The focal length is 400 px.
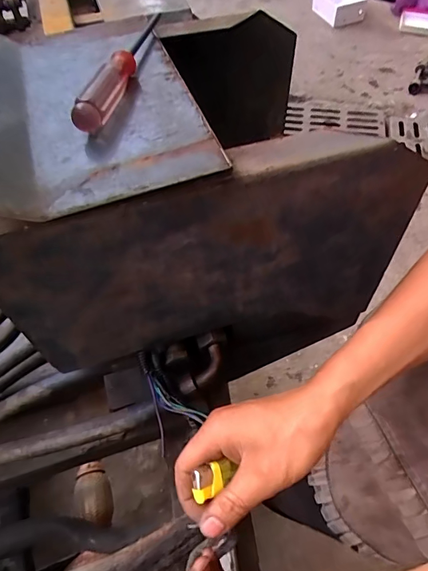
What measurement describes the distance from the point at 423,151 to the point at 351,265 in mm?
1996

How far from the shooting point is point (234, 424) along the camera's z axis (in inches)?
11.33

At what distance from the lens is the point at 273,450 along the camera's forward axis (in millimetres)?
275

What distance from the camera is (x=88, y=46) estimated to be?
37.3 cm

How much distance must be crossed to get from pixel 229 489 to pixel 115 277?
0.17 m

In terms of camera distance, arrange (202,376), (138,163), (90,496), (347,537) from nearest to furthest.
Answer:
(138,163) < (202,376) < (347,537) < (90,496)

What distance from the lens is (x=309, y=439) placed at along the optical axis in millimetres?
276

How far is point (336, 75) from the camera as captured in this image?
7.746 feet

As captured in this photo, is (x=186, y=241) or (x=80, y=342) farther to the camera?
(x=80, y=342)

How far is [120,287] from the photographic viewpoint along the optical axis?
0.31 meters

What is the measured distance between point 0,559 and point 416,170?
0.81m

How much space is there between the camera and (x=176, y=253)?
11.75 inches

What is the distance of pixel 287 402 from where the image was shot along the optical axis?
29.2 cm

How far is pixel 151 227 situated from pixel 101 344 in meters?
0.15

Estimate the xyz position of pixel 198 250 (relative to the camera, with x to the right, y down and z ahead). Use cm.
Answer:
(-1.2, -2.6, 30.4)

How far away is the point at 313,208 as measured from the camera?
305 millimetres

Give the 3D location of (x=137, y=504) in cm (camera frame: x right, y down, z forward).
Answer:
(-22.2, 63.4, 115.1)

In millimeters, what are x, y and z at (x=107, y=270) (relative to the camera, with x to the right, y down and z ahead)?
(-77, -11, 289)

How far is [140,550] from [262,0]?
283.7 cm

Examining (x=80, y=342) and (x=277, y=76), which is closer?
(x=80, y=342)

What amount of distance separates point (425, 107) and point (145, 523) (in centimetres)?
231.6

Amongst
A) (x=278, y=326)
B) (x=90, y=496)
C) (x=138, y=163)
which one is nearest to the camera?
(x=138, y=163)

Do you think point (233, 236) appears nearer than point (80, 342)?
Yes
